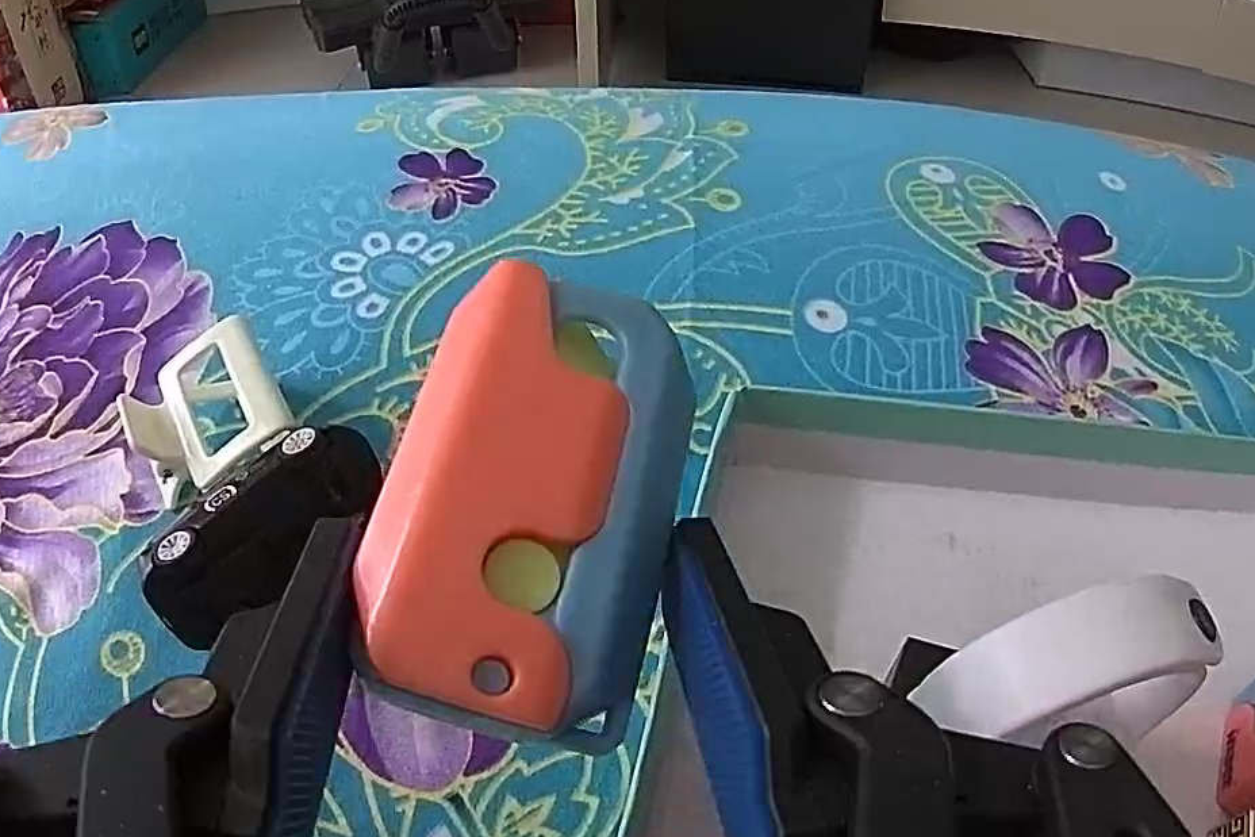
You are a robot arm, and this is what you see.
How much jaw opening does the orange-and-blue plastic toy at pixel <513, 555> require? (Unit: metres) Around 0.040m across.
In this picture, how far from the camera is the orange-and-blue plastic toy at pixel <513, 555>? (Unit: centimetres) 10.6cm from the camera.
